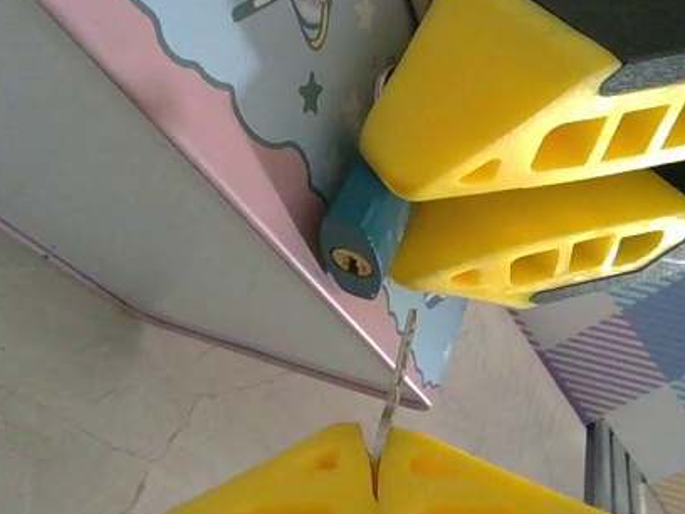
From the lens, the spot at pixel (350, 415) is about 32.4 cm away.
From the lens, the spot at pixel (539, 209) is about 12.2 cm away.
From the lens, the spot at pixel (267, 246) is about 11.2 cm away.
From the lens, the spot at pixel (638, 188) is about 12.6 cm away.
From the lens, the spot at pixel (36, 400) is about 20.0 cm away.
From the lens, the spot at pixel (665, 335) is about 64.0 cm away.
